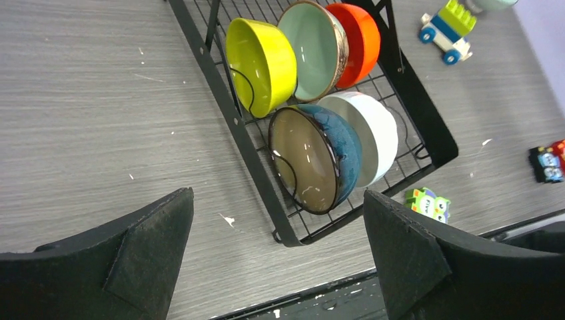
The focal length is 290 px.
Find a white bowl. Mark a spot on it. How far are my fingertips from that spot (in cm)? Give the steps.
Where the fingertips would meet: pixel (277, 196), depth ≈ 14.9 cm
White bowl: pixel (356, 106), depth ≈ 30.0 cm
Forward = object depth − fingertip depth = 30.0 − 14.9 = 15.1 cm
Right of the fingertips ≈ 7.9 cm
Down from the fingertips ≈ -7.6 cm
Distance = √(forward² + right² + down²) = √(15.1² + 7.9² + (-7.6)²) = 18.7 cm
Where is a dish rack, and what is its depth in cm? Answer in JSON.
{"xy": [428, 149], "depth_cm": 43.4}
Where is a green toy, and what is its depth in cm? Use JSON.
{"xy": [430, 205], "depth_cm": 42.5}
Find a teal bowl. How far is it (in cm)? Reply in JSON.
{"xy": [310, 27], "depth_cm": 36.5}
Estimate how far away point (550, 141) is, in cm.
60.2
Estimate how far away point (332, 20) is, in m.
0.31
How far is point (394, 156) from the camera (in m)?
0.32
